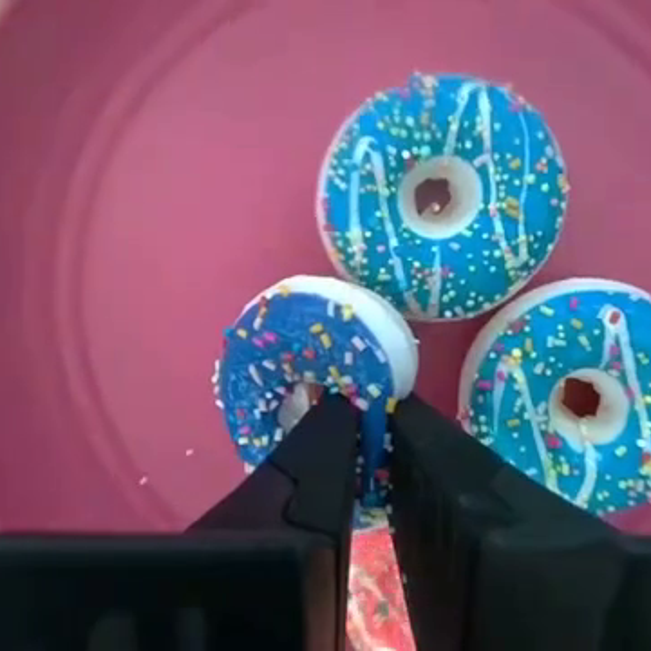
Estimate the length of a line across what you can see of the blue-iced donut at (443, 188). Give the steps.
Actual size ≈ 4.6 cm
Opposite edges: (342, 129), (546, 257)
Apparent size = sqrt((546 - 342)^2 + (257 - 129)^2) = 241 px
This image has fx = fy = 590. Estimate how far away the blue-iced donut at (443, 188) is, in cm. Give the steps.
Depth = focal length * actual size / apparent size = 590 * 4.6 / 241 = 11.3 cm
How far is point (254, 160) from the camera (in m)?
0.130
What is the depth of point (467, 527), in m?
0.063
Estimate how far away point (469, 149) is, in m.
0.110
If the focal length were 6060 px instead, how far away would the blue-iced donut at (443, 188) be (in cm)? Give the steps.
Depth = focal length * actual size / apparent size = 6060 * 4.6 / 241 = 115.7 cm
